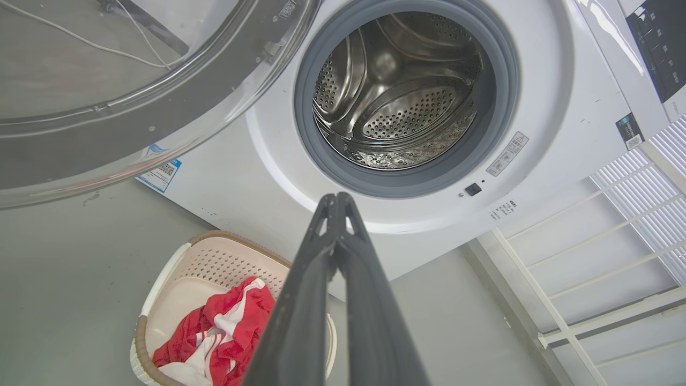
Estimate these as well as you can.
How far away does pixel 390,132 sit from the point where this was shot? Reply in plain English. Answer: That's 33.1 inches.
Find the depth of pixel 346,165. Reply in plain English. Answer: Close to 19.9 inches.
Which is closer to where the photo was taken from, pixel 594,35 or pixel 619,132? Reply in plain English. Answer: Pixel 594,35 is in front.
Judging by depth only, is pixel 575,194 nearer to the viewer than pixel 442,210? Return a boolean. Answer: false
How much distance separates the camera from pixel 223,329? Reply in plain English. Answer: Roughly 16.1 inches from the viewpoint.
